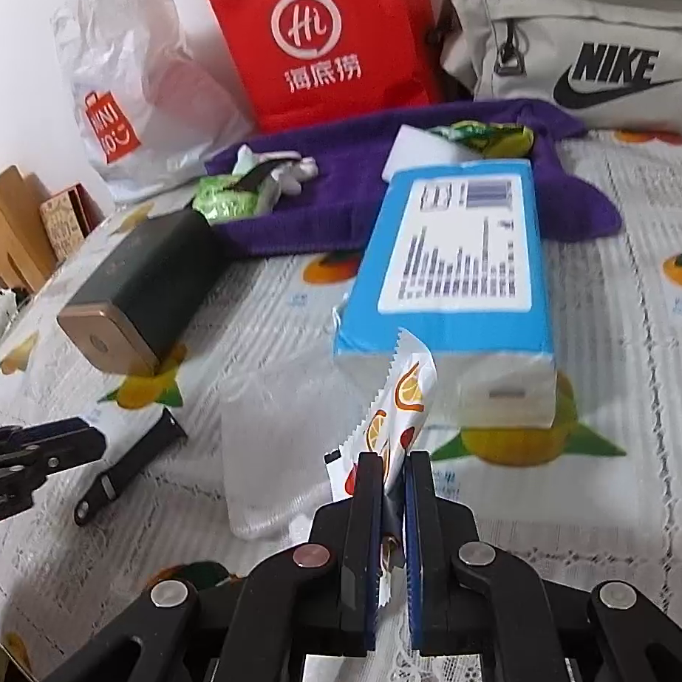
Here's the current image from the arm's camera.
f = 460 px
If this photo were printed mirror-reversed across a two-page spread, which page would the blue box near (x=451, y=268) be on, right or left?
Left
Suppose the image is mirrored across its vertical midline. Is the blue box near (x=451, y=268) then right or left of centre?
Left
